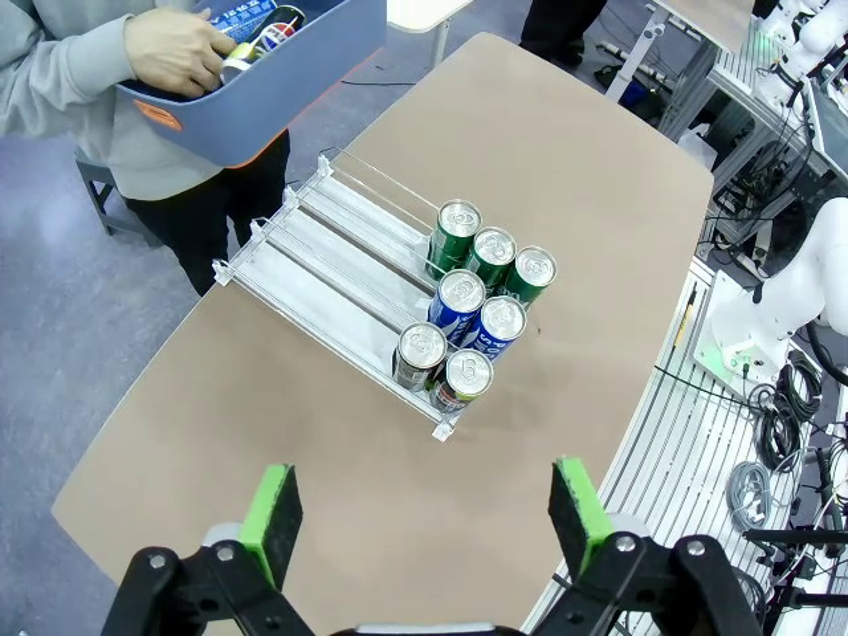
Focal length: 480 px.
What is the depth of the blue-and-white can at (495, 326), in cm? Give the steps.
True size ≈ 4.9 cm
Endpoints: (478, 317), (517, 339)
Apparent size = √((517 - 478)² + (339 - 317)²) = 45 px
Depth = focal length · true size / apparent size = 480 · 4.9 / 45 = 52.3 cm
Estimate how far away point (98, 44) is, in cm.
33.6
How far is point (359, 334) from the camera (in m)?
0.619
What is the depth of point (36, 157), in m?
1.609
